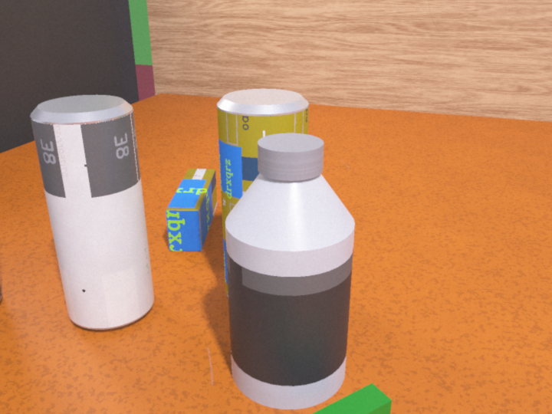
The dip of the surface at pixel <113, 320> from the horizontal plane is 90°.
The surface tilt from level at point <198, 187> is 0°.
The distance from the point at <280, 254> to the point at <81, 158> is 0.121 m.
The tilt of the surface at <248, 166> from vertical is 0°.
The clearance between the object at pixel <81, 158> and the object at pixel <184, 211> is 0.054 m.
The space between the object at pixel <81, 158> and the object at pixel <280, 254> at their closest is 0.067 m.
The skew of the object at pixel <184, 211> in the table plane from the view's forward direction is 2°.
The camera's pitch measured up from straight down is 66°.
